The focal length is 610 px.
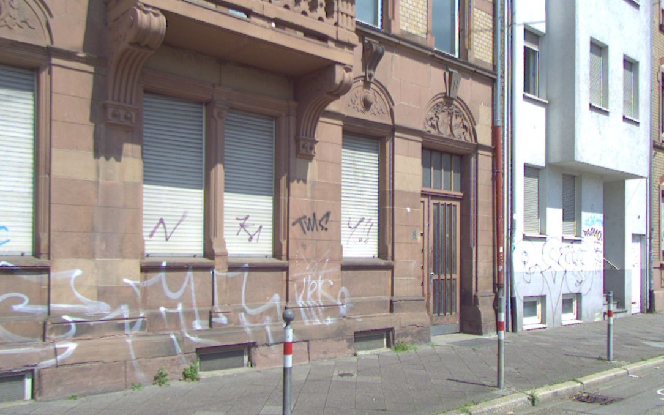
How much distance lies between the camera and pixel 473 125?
11549 mm

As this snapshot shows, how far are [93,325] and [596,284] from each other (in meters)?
12.0

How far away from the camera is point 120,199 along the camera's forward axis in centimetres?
676

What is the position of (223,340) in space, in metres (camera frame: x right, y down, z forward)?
(-1.34, 1.59, 7.38)

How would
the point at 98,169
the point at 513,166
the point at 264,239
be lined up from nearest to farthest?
the point at 98,169
the point at 264,239
the point at 513,166

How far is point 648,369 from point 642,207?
8.88 metres

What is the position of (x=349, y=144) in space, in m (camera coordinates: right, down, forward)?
(0.27, -0.95, 9.62)

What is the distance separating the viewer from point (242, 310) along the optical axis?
7.79 m

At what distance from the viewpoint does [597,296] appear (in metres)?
14.6

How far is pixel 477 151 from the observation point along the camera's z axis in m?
11.6

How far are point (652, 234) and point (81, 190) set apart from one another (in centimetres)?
1556

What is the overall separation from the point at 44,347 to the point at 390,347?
203 inches

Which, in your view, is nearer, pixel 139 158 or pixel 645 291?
pixel 139 158

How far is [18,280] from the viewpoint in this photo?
600 centimetres

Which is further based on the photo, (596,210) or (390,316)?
(596,210)

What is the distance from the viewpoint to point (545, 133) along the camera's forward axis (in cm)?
1320

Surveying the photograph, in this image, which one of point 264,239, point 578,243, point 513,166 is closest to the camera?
point 264,239

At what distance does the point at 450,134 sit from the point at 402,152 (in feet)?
4.38

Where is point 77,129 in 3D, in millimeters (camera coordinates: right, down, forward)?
(-2726, -802, 6504)

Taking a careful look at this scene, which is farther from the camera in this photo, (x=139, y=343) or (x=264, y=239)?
(x=264, y=239)

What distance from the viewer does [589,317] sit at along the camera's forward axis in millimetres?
14226

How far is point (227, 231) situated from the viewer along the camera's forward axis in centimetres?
798

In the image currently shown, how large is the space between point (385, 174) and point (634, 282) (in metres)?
9.63
